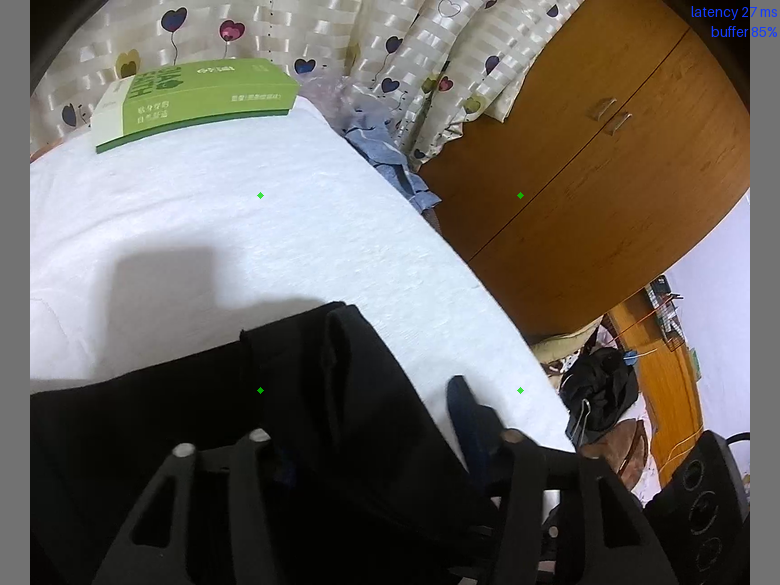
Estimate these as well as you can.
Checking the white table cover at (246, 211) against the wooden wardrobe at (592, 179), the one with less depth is the white table cover.
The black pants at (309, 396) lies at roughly 4.7 inches from the camera.
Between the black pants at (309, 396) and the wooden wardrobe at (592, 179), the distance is 31.1 inches.
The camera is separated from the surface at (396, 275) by 7.9 inches.
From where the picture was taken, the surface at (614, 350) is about 28.1 inches away.
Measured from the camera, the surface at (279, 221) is 7.0 inches away.
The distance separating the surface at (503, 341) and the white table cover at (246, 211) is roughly 8.9 inches.
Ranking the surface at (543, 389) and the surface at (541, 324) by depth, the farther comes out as the surface at (541, 324).
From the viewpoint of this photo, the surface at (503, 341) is 8.7 inches away.
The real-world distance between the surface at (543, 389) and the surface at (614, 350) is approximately 32.4 inches.
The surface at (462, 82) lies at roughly 19.9 inches from the camera.
